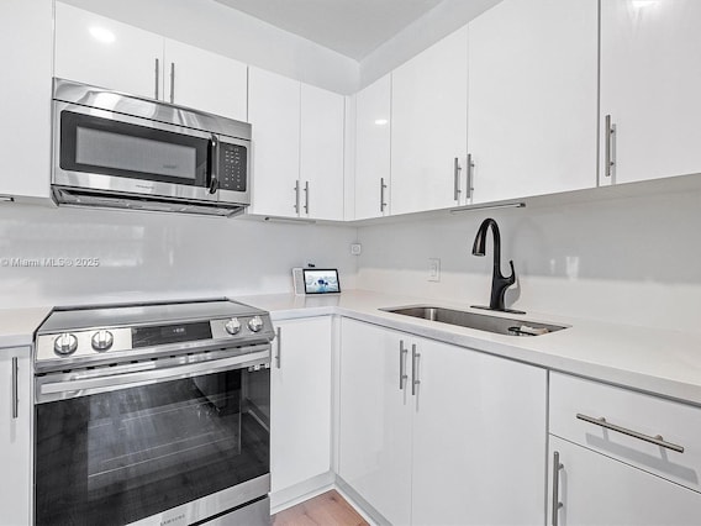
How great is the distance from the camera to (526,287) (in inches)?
67.2

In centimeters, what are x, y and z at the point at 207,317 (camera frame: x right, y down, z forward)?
(-57, 22, 142)

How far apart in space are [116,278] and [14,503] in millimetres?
963

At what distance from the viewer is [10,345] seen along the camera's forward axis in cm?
106

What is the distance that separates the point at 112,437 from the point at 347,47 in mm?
2590

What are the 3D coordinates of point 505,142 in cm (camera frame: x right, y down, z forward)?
(59, -46, 141)

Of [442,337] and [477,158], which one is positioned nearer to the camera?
[442,337]

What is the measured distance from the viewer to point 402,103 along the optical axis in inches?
73.6

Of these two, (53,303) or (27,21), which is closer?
(27,21)

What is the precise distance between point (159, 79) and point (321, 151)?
0.87m

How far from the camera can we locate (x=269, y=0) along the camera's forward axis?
2.04m

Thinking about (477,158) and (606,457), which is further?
(477,158)

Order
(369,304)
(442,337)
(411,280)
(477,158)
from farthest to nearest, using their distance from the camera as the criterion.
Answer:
(411,280), (369,304), (477,158), (442,337)

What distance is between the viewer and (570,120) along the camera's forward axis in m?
1.22

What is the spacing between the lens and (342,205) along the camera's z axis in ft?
7.17

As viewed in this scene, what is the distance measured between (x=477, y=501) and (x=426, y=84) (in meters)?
1.69

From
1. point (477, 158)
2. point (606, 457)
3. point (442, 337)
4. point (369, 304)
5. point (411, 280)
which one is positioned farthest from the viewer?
point (411, 280)

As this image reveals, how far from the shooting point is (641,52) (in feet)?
3.48

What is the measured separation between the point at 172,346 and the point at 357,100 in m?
1.70

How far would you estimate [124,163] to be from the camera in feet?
4.72

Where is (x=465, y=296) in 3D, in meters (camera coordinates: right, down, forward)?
(0.61, 0.18, 1.96)

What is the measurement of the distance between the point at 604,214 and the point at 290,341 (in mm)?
1389

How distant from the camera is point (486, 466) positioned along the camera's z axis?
3.74 ft
